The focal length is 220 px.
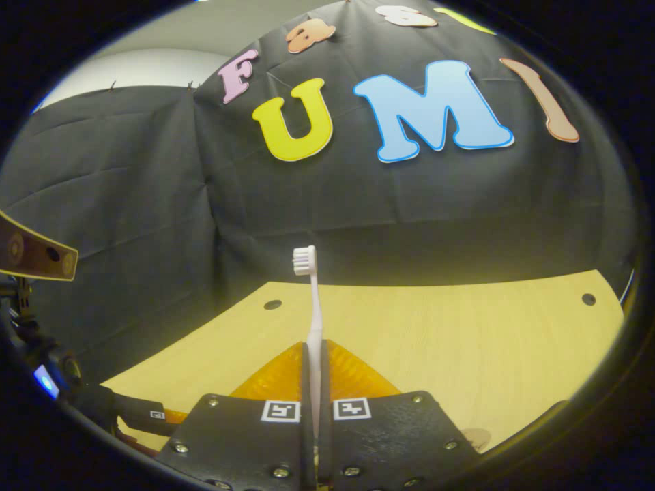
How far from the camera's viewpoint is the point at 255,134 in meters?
0.69

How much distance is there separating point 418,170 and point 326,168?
26.8 centimetres

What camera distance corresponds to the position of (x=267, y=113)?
0.64 metres

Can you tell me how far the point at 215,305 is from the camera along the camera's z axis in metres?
0.87

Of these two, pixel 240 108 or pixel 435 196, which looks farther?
pixel 240 108

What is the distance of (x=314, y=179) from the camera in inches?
25.16

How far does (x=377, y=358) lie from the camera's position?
0.31 meters

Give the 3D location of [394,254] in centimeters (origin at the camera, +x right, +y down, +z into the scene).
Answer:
(18.4, 2.8, 58.3)

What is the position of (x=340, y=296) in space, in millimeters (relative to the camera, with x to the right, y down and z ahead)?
(36, 150, 550)

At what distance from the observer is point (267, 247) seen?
80.4 centimetres

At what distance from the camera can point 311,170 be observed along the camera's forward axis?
636mm

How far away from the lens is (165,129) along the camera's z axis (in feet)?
2.22

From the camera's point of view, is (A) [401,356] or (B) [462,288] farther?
(B) [462,288]

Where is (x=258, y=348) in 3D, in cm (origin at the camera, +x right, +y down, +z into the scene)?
(-13.3, 23.2, 37.3)

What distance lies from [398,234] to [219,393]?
22.53 inches

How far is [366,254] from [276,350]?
388 millimetres

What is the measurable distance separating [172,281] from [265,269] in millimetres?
413

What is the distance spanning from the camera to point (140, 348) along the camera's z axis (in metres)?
0.54

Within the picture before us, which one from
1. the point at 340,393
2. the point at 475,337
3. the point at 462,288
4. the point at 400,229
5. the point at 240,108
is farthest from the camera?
the point at 240,108

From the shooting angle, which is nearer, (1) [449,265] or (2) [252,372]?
(2) [252,372]

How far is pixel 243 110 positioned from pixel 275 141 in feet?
0.87

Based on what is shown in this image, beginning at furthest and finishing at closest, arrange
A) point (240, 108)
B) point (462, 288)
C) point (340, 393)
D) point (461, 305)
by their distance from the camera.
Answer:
point (240, 108) → point (462, 288) → point (461, 305) → point (340, 393)

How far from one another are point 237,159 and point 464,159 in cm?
78.4
